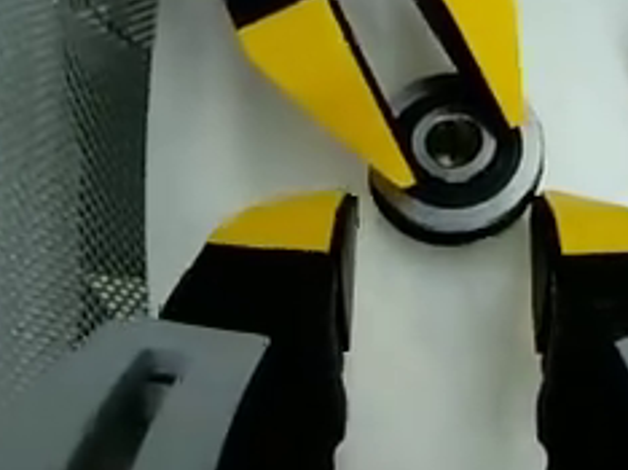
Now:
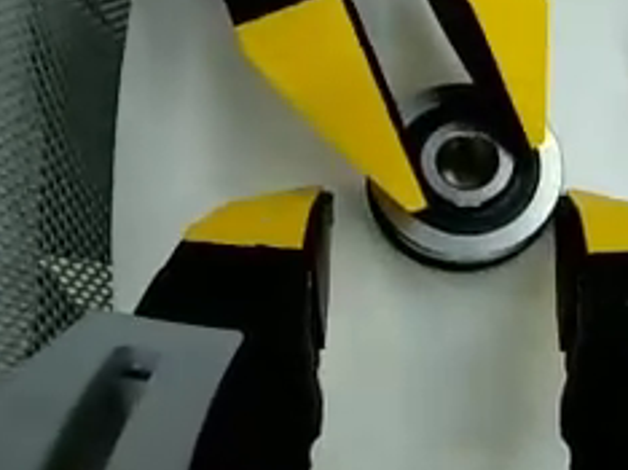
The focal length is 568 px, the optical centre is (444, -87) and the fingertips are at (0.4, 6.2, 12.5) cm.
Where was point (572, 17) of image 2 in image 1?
[555, 4]
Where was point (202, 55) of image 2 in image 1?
[222, 65]
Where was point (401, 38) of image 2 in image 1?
[396, 35]
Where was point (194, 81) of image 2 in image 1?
[216, 90]
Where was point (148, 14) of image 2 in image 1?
[171, 32]
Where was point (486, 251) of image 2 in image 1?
[473, 221]
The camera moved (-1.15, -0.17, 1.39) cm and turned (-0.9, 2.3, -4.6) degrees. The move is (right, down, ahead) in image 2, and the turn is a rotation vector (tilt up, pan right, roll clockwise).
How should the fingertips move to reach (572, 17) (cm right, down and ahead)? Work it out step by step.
Match in image 1: (555, 4)
Lens distortion: small
Without the rotation = (555, 4) rotated by (0.9, -2.3, 4.6) degrees = (524, 2)
Parallax in x = 524 - 572 = -48 px
Pixels from centre = 524 - 444 = 80 px
Depth = (focal length * move right - pixels from centre * move ahead) / parallax = (568 * (-1.15) - 80 * 1.39) / (-48) = (-653.2 - 111.2) / (-48) = -764.4 / (-48) = 15.9 cm
Right of the camera = (x - centre x) * depth / focal length = (572 - 444) * 15.9 / 568 = 3.6 cm
Down from the camera = (y - centre y) * depth / focal length = (17 - (-87)) * 15.9 / 568 = 2.9 cm
From the fingertips = (right, down, depth) - fingertips = (3.6, 2.9, 15.9) - (0.4, 6.2, 12.5) = (3.2, -3.3, 3.4) cm
Would the fingertips close on that exact spot? no
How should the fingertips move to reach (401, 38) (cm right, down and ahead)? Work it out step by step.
Match in image 1: (396, 35)
Lens distortion: small
Without the rotation = (396, 35) rotated by (0.9, -2.3, 4.6) degrees = (364, 21)
Parallax in x = 364 - 401 = -37 px
Pixels from centre = 364 - 444 = -80 px
Depth = (focal length * move right - pixels from centre * move ahead) / parallax = (568 * (-1.15) - (-80) * 1.39) / (-37) = (-653.2 - (-111.2)) / (-37) = -542 / (-37) = 14.6 cm
Right of the camera = (x - centre x) * depth / focal length = (401 - 444) * 14.6 / 568 = -1.1 cm
Down from the camera = (y - centre y) * depth / focal length = (38 - (-87)) * 14.6 / 568 = 3.2 cm
From the fingertips = (right, down, depth) - fingertips = (-1.1, 3.2, 14.6) - (0.4, 6.2, 12.5) = (-1.5, -3.0, 2.1) cm
Would the fingertips close on that exact spot? no
